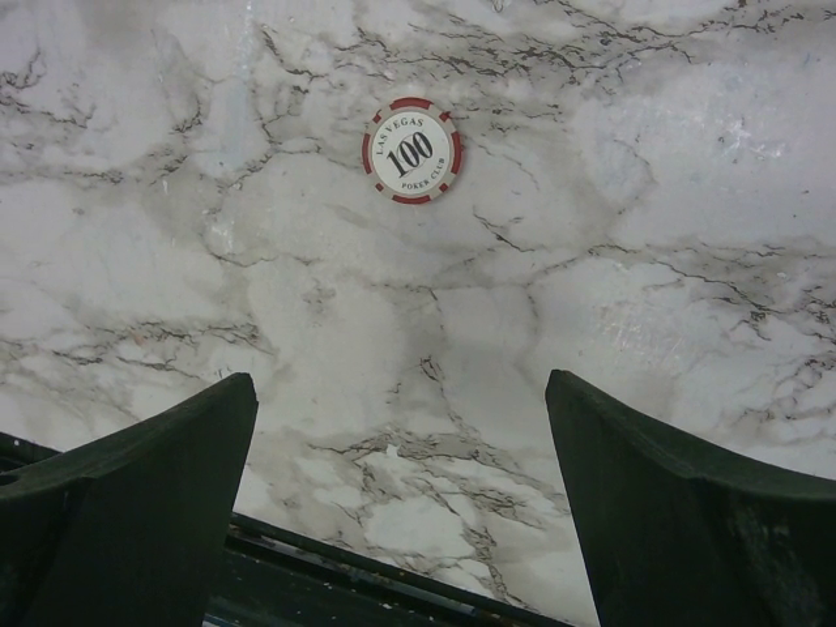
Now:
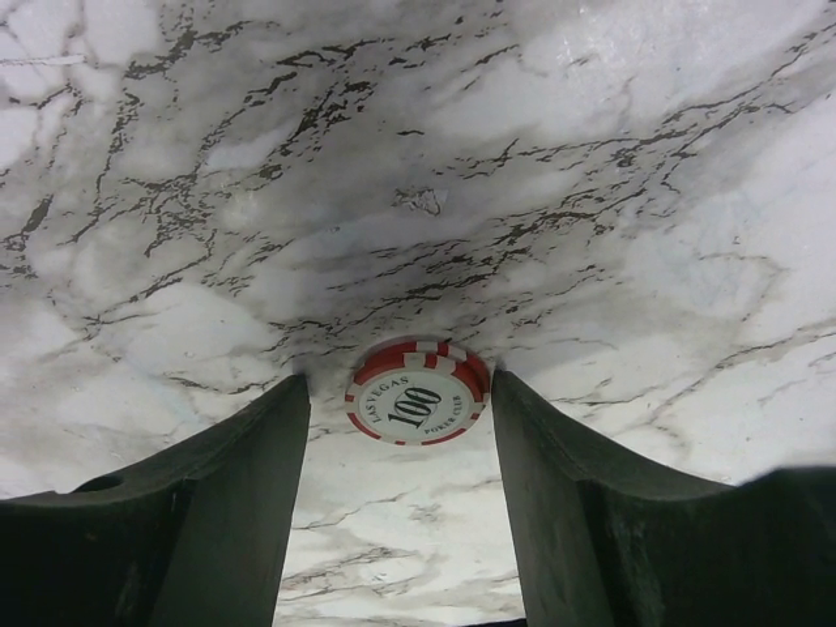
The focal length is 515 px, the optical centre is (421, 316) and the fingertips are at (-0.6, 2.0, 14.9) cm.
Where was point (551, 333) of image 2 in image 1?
[508, 148]
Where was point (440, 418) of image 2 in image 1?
[420, 176]
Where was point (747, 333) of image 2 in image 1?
[617, 228]
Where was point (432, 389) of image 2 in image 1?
[432, 141]
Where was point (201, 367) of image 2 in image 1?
[289, 35]
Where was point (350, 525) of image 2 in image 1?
[253, 277]
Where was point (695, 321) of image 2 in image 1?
[592, 195]
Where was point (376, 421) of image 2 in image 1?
[378, 153]
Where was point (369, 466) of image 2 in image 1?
[318, 208]
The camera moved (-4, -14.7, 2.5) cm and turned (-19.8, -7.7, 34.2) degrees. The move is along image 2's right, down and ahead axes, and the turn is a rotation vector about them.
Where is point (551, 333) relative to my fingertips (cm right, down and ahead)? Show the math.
In image 1: (508, 148)
Lens distortion: small
Without the rotation = (508, 148) rotated by (19.8, 7.7, -34.2) degrees = (406, -130)
Shift in y = -130 - 333 = -463 px
Pixels from centre = -130 - 316 = -446 px
Depth = (focal length * move down - pixels from centre * move ahead) / shift = (515 * (-14.7) - (-446) * 2.5) / (-463) = (-7570.5 - (-1115)) / (-463) = -6455.5 / (-463) = 13.9 cm
Right of the camera = (x - centre x) * depth / focal length = (551 - 421) * 13.9 / 515 = 3.5 cm
Down from the camera = (y - centre y) * depth / focal length = (333 - 316) * 13.9 / 515 = 0.5 cm
From the fingertips = (right, down, depth) - fingertips = (3.5, 0.5, 13.9) - (-0.6, 2.0, 14.9) = (4.1, -1.5, -1.0) cm
Between the fingers? maybe
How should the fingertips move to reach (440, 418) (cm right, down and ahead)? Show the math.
In image 1: (420, 176)
Lens distortion: small
Without the rotation = (420, 176) rotated by (19.8, 7.7, -34.2) degrees = (342, -23)
Shift in y = -23 - 418 = -441 px
Pixels from centre = -23 - 316 = -339 px
Depth = (focal length * move down - pixels from centre * move ahead) / shift = (515 * (-14.7) - (-339) * 2.5) / (-441) = (-7570.5 - (-847.5)) / (-441) = -6723 / (-441) = 15.2 cm
Right of the camera = (x - centre x) * depth / focal length = (440 - 421) * 15.2 / 515 = 0.6 cm
Down from the camera = (y - centre y) * depth / focal length = (418 - 316) * 15.2 / 515 = 3.0 cm
From the fingertips = (right, down, depth) - fingertips = (0.6, 3.0, 15.2) - (-0.6, 2.0, 14.9) = (1.2, 1.0, 0.3) cm
Between the fingers? yes
